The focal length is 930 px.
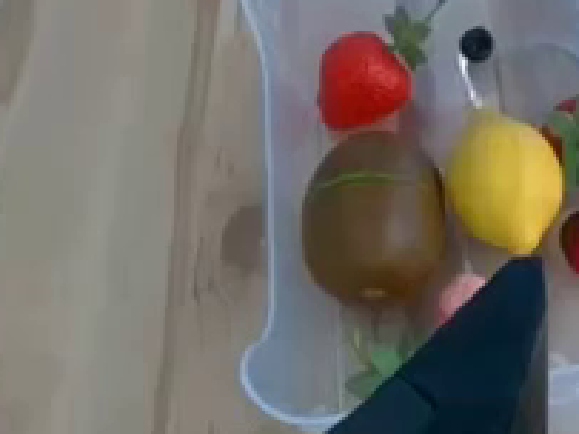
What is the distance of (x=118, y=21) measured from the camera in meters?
0.484

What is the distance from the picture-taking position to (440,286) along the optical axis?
13.98 inches

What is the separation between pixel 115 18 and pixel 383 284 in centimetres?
22.9

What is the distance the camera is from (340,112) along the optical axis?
1.290 ft

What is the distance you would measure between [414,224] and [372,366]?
5.8 centimetres

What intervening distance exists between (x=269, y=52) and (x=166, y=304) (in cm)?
12.9

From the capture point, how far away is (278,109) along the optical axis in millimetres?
425

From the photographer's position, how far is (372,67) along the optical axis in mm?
382

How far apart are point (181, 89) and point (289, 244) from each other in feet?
0.343

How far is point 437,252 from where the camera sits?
341 mm

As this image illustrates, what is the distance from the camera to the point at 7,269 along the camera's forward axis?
1.384 ft

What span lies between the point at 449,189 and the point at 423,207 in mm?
13

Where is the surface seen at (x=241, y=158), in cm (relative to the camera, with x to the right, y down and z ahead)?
(-1.9, -2.6, 41.8)

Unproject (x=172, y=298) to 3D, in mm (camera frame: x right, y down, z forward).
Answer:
(-43, 31, 391)

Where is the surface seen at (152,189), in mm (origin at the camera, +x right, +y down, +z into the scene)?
(-56, -12, 422)

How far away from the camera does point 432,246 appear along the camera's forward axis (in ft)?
1.097

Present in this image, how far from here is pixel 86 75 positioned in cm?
46.9

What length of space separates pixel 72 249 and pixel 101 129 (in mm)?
61
